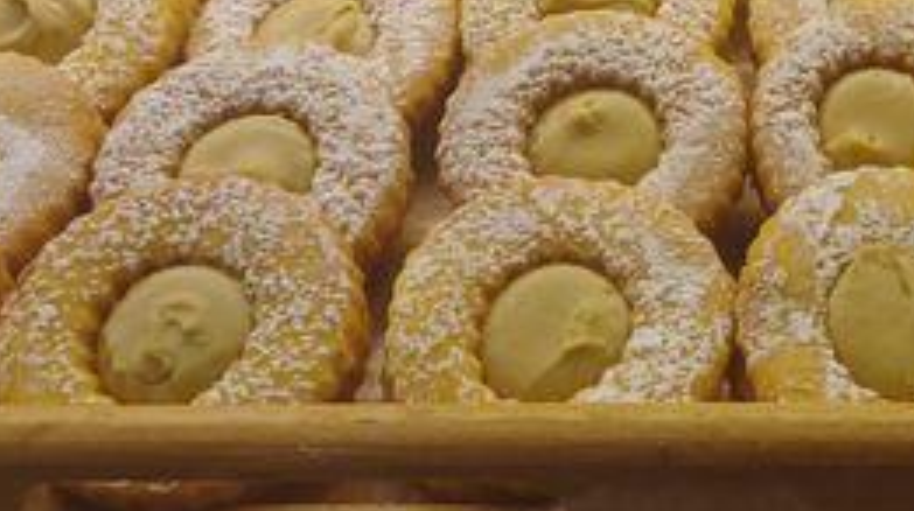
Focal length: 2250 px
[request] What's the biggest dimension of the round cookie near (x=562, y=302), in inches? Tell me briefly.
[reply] My estimate is 2.7 inches.
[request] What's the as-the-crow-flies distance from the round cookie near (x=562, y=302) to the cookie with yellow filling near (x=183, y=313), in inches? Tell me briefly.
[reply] Estimated: 3.0 inches.
